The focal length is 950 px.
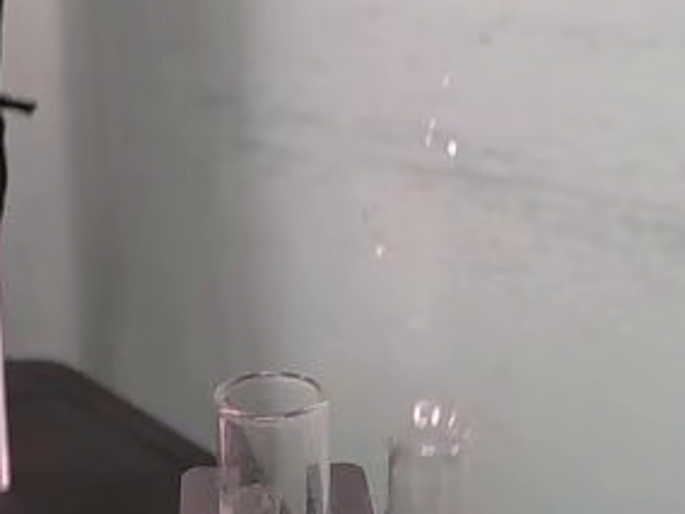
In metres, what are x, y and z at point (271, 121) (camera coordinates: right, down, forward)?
(-0.077, -0.145, 1.006)

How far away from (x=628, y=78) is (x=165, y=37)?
59.1cm

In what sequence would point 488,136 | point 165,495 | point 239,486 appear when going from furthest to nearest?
1. point 488,136
2. point 165,495
3. point 239,486

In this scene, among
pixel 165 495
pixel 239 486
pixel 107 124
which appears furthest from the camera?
pixel 107 124

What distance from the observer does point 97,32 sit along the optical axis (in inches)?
47.74

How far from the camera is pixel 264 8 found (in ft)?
3.210

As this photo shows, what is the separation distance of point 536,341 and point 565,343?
0.092 ft

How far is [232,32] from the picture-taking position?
3.350 feet

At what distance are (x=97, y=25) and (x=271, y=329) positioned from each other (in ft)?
1.557

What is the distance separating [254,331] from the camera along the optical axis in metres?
1.104

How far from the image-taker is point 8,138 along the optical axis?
1.455m

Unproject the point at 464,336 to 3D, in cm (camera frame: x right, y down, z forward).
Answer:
(10.5, 6.9, 88.3)

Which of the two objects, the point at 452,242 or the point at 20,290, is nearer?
the point at 452,242

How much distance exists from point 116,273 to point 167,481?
672mm

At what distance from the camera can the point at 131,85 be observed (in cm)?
118.2

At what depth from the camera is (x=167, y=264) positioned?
47.40 inches

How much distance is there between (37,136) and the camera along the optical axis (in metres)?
1.390

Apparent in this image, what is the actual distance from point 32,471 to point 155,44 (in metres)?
0.614

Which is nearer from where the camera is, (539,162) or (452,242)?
(539,162)

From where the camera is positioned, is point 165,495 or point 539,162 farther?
point 539,162

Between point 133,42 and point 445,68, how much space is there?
1.612 feet

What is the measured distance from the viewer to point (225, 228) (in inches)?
43.48

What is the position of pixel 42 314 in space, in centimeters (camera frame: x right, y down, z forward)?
(-48.3, 9.4, 149.1)
